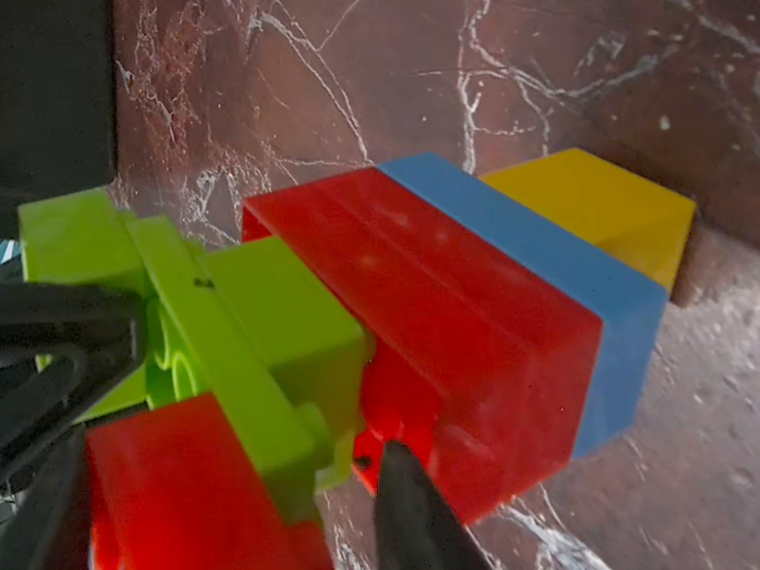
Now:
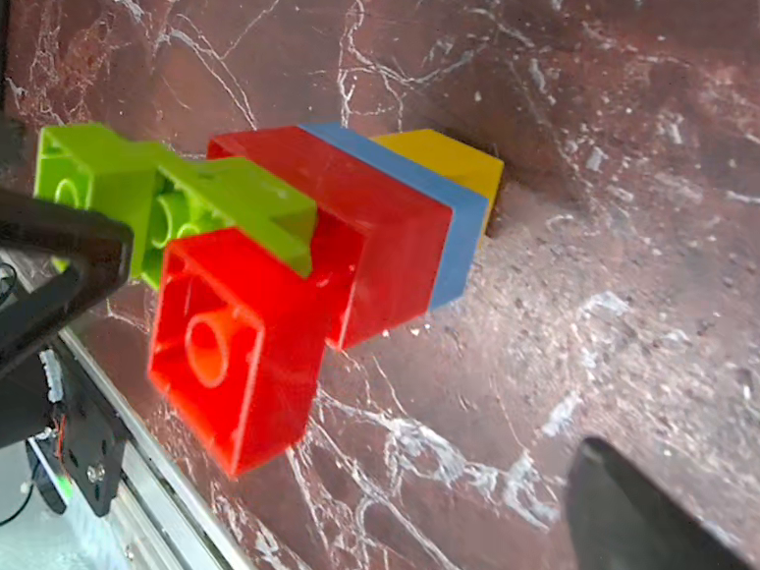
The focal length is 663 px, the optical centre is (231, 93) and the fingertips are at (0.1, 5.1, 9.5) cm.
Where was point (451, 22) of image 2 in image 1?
[619, 11]
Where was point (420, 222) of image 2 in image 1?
[545, 356]
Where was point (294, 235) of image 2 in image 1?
[299, 403]
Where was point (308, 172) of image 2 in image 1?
[372, 262]
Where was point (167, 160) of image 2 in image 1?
[164, 253]
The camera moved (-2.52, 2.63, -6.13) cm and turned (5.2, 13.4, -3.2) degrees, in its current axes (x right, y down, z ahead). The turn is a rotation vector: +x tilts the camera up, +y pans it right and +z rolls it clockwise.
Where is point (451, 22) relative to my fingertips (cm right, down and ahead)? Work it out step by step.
In image 1: (619, 11)
Lens distortion: small
With the camera's turn undone = (619, 11) rotated by (-5.2, -13.4, 3.2) degrees = (433, 92)
Shift in y = 92 - 22 = 70 px
Pixels from centre = 92 - 93 = -1 px
Depth = (focal length * move down - pixels from centre * move ahead) / shift = (663 * 2.63 - (-1) * (-6.13)) / 70 = (1743.69 - 6.13) / 70 = 1737.56 / 70 = 24.8 cm
Right of the camera = (x - centre x) * depth / focal length = (451 - 231) * 24.8 / 663 = 8.2 cm
Down from the camera = (y - centre y) * depth / focal length = (22 - 93) * 24.8 / 663 = -2.7 cm
From the fingertips = (right, down, depth) - fingertips = (8.2, -2.7, 24.8) - (0.1, 5.1, 9.5) = (8.1, -7.8, 15.3) cm
Is that point where the fingertips would close? no
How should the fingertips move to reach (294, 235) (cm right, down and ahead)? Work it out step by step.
In image 1: (299, 403)
Lens distortion: small
With the camera's turn undone = (299, 403) rotated by (-5.2, -13.4, 3.2) degrees = (122, 481)
Shift in y = 481 - 235 = 246 px
Pixels from centre = 481 - 93 = 388 px
Depth = (focal length * move down - pixels from centre * move ahead) / shift = (663 * 2.63 - 388 * (-6.13)) / 246 = (1743.69 - (-2378.44)) / 246 = 4122.13 / 246 = 16.8 cm
Right of the camera: about 1.6 cm
Down from the camera: about 3.3 cm
From the fingertips = (right, down, depth) - fingertips = (1.6, 3.3, 16.8) - (0.1, 5.1, 9.5) = (1.5, -1.8, 7.3) cm
Is that point where the fingertips would close? no
